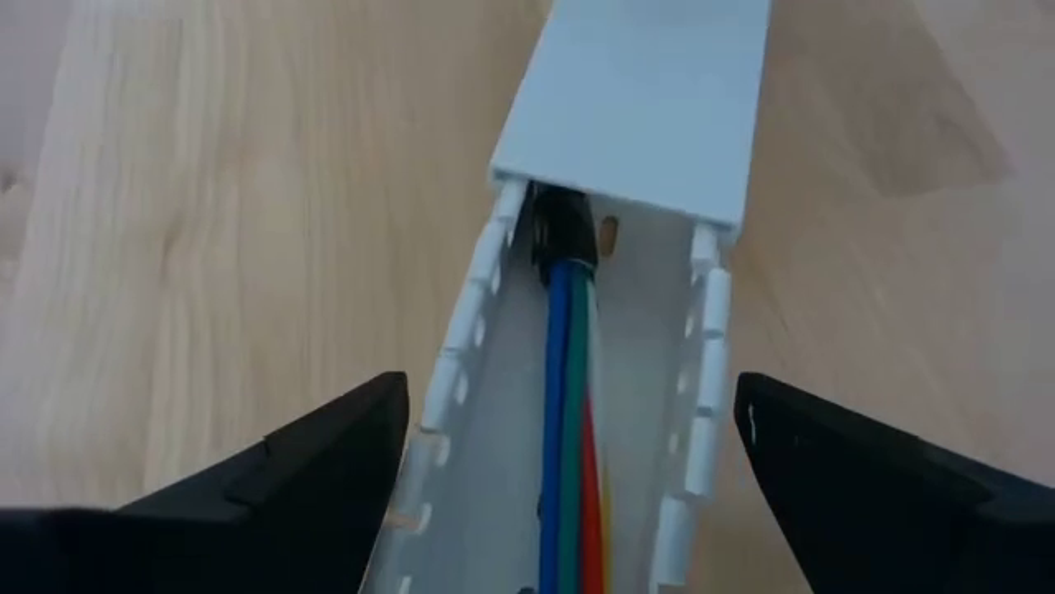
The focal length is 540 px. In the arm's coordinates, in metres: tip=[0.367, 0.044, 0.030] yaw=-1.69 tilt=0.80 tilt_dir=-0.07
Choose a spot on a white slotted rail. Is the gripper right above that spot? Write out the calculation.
White slotted rail: at (470, 330)
Spot straight below the gripper: (579, 409)
Error right in the picture ≈ -0.021 m
Error up in the picture ≈ 0.011 m
Picture right, in the arm's axes = (cos(yaw), sin(yaw)) = (cos(-1.69), sin(-1.69)) = (-0.119, -0.993)
Picture up, in the arm's axes = (-sin(yaw), cos(yaw)) = (0.993, -0.119)
Move = error right × picture right + error up × picture up = -0.021 × (-0.119, -0.993) + 0.011 × (0.993, -0.119) = (0.013, 0.020) m
Goal = tip + move = (0.367, 0.044) + (0.013, 0.020) = (0.380, 0.064) m
Length of the move = √(0.013² + 0.020²) = 0.024 m
Lined up (within 0.02 m)? 0.024 ≥ 0.02, so no
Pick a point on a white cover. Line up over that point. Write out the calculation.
White cover: at (648, 99)
Spot straight below the gripper: (579, 409)
Error right in the picture ≈ 0.017 m
Error up in the picture ≈ 0.066 m
Picture right, in the arm's axes = (cos(yaw), sin(yaw)) = (cos(-1.69), sin(-1.69)) = (-0.119, -0.993)
Picture up, in the arm's axes = (-sin(yaw), cos(yaw)) = (0.993, -0.119)
Move = error right × picture right + error up × picture up = 0.017 × (-0.119, -0.993) + 0.066 × (0.993, -0.119) = (0.064, -0.025) m
Goal = tip + move = (0.367, 0.044) + (0.064, -0.025) = (0.431, 0.019) m
Length of the move = √(0.064² + (-0.025)²) = 0.069 m
Lined up before moving (within 0.02 m)? 0.069 ≥ 0.02, so no
